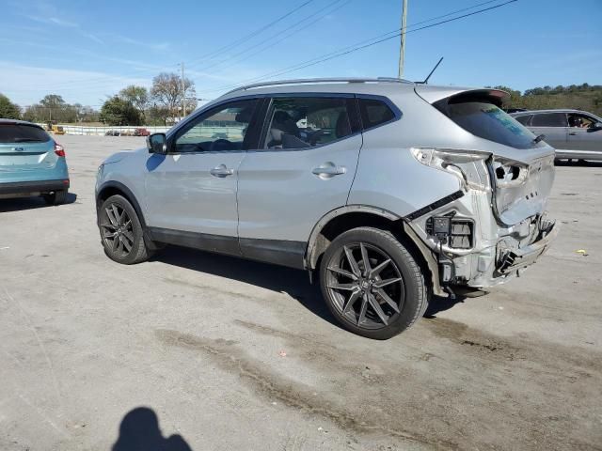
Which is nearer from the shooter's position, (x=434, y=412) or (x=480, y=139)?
(x=434, y=412)

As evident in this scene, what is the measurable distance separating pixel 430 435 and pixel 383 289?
1233mm

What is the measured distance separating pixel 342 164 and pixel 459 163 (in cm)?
87

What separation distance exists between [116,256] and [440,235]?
4.02 meters

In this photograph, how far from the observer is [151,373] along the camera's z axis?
328 centimetres

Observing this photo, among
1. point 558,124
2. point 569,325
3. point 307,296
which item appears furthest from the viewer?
point 558,124

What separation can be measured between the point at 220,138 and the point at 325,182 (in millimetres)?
1437

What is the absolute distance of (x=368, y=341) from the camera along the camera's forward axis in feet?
12.3

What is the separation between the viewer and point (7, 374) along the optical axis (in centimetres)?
325

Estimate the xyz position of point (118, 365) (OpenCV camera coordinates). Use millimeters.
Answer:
(-1263, 976, 3375)

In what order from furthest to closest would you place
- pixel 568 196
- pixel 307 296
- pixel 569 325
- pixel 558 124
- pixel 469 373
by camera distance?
1. pixel 558 124
2. pixel 568 196
3. pixel 307 296
4. pixel 569 325
5. pixel 469 373

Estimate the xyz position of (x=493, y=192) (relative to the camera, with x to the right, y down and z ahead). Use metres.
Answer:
(1.29, -0.22, 3.25)

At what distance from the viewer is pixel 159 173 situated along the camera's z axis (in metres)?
5.10

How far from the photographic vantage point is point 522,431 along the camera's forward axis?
2.66 meters

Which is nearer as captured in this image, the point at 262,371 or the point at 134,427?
the point at 134,427

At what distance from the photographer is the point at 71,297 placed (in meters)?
4.69

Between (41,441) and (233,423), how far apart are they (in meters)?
1.02

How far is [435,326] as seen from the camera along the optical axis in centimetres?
404

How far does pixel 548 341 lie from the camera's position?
3.76 metres

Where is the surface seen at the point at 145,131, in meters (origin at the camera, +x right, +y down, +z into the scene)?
(-23.45, -14.24, 73.25)

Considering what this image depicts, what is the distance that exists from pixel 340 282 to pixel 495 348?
127 centimetres

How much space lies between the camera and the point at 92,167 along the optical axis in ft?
57.1

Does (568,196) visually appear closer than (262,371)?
No
